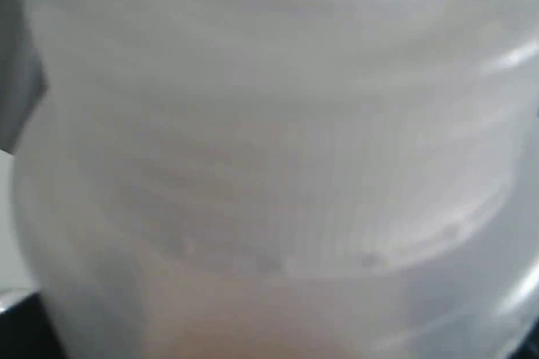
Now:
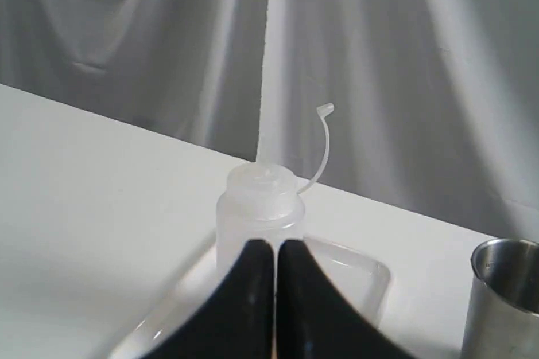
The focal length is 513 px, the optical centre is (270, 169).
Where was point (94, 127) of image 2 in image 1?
out of view
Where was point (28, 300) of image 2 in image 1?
out of view
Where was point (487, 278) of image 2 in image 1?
out of view
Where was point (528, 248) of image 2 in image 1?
out of view
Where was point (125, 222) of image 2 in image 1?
out of view
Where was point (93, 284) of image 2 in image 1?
out of view
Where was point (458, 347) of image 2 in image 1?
out of view
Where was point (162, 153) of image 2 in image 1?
out of view
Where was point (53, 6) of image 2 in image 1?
out of view
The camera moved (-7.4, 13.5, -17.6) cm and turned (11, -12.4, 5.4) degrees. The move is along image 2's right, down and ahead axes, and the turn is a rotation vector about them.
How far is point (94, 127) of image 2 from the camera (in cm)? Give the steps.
Match in image 1: out of view, so can't triangulate
Estimated depth: about 83.6 cm
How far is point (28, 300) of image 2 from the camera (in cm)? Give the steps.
Match in image 1: out of view, so can't triangulate
Estimated depth: about 49.5 cm
